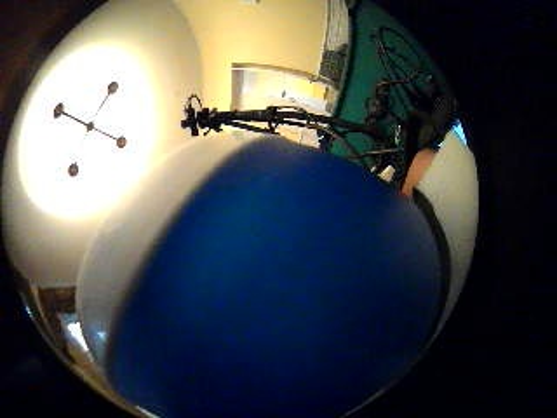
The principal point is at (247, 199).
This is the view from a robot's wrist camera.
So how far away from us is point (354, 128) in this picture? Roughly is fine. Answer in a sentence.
The range from the camera to point (354, 128) is 0.25 m.

